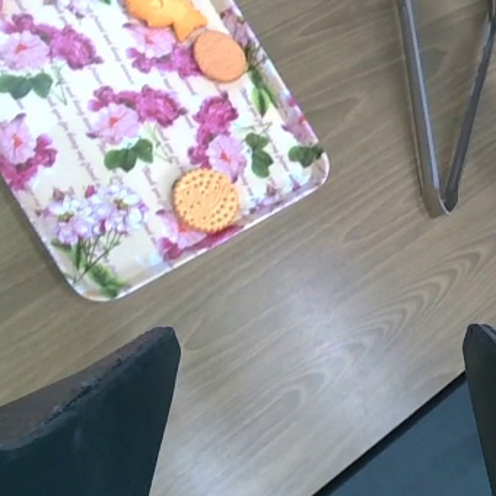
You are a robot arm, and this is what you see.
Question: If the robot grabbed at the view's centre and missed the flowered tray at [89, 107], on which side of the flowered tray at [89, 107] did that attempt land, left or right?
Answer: Right.

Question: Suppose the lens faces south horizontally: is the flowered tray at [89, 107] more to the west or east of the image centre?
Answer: East.

